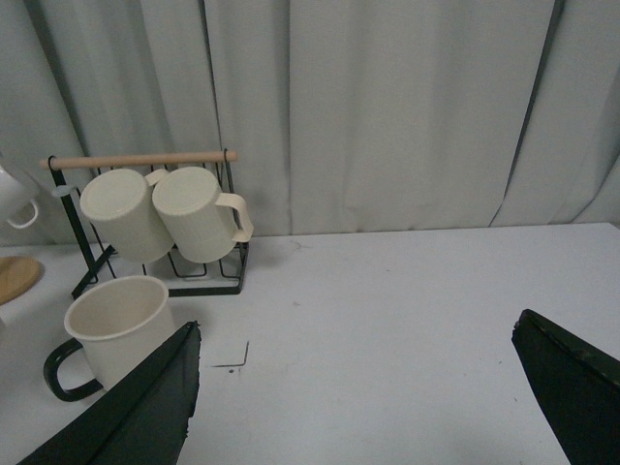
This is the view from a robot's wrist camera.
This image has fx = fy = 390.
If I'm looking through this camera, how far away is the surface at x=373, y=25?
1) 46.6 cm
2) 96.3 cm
1
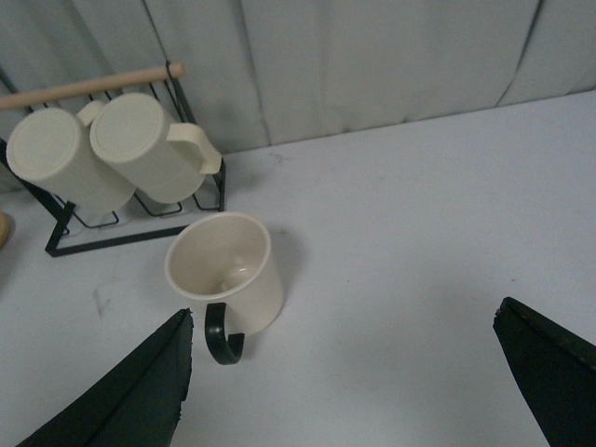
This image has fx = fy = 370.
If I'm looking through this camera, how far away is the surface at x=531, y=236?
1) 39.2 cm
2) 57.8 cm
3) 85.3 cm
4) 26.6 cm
1
